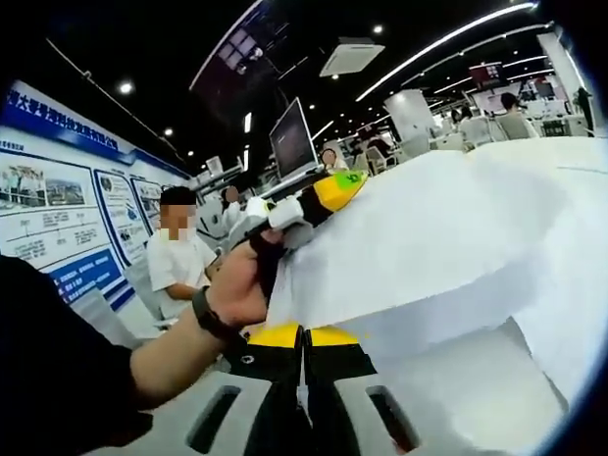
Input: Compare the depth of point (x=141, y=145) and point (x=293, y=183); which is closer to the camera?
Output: point (x=293, y=183)
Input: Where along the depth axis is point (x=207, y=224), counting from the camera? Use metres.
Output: 3.88 meters
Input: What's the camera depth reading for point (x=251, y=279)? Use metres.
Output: 0.21 meters
